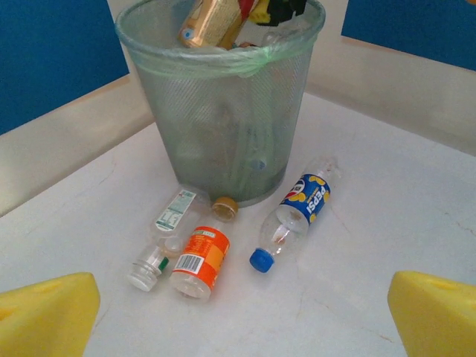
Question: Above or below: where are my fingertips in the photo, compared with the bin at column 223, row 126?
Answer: below

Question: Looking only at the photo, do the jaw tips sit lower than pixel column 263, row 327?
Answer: no

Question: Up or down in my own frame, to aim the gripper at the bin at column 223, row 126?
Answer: down

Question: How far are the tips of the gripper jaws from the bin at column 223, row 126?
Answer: 0.29 m

